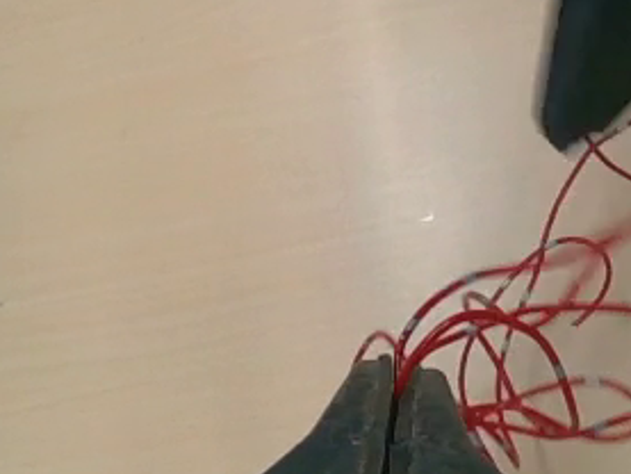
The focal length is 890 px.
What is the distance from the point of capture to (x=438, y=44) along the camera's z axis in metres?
0.27

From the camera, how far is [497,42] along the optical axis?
0.878 feet

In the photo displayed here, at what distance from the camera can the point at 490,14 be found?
0.885ft

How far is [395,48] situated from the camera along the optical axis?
27.7 cm

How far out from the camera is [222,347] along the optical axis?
0.893ft

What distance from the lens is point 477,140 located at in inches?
10.34

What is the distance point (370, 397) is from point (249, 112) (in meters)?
0.18

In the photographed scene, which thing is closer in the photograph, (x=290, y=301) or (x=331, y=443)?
(x=331, y=443)

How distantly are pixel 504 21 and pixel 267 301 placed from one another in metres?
0.11

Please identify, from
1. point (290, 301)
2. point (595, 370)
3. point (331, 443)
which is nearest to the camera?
point (331, 443)

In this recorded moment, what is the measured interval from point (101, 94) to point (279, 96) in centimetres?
6.1

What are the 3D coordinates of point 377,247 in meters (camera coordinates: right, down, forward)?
(0.019, 0.003, 0.265)

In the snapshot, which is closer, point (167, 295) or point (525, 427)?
point (525, 427)

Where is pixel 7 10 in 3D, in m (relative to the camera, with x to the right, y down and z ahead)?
(-0.103, -0.076, 0.322)

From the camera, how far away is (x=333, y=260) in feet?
0.88

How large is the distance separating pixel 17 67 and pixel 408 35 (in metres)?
0.13

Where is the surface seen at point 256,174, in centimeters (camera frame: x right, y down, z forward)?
(-1.7, -1.9, 28.2)

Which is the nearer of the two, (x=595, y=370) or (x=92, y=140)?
(x=595, y=370)

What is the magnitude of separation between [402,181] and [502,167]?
3.0 centimetres

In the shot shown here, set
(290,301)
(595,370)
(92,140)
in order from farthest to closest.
(92,140)
(290,301)
(595,370)

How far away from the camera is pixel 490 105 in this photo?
26.4cm

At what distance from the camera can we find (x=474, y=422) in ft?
0.80
